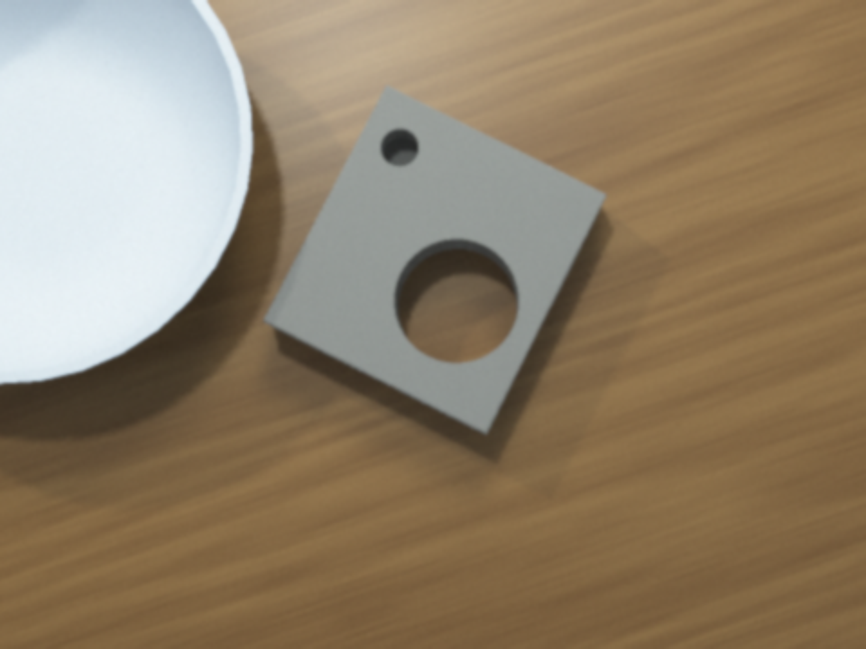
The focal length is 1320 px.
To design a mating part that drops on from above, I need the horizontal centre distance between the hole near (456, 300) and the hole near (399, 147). ~4.7 centimetres.
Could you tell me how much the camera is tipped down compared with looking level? ~84°.
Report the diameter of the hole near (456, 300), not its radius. ~3.5 centimetres.
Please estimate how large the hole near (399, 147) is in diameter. ~1.1 centimetres.
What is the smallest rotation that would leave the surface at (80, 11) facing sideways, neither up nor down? ~52°.
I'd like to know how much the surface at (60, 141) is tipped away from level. ~0°.
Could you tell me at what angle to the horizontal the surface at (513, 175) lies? ~0°.
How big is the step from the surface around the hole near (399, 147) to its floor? ~1.1 centimetres.
